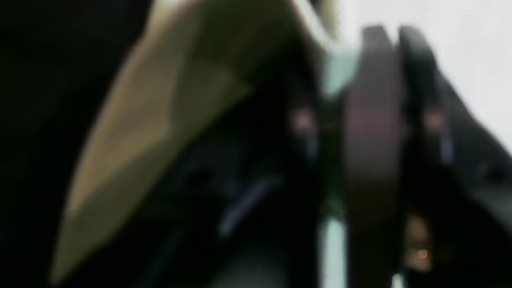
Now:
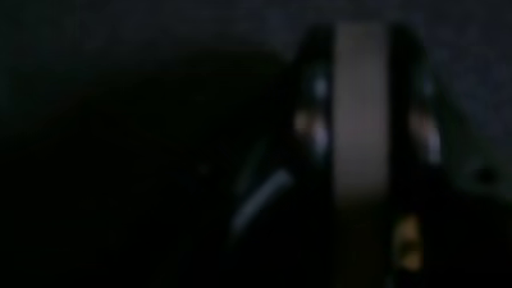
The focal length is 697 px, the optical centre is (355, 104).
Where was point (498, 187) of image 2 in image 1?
on the gripper
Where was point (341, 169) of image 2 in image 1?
moved
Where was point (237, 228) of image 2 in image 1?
on the gripper
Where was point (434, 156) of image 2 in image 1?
on the gripper
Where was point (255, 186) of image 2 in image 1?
on the gripper
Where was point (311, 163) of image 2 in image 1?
on the gripper
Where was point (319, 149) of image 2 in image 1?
on the gripper
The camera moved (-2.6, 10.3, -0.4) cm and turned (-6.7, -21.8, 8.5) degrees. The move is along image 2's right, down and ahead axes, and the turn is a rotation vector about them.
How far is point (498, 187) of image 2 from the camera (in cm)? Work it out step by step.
In image 1: it moves with the camera, so can't triangulate
Depth by eye ≈ 8.3 cm
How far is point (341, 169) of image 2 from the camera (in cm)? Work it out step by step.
In image 1: it moved, so can't triangulate
Depth by eye ≈ 9.6 cm
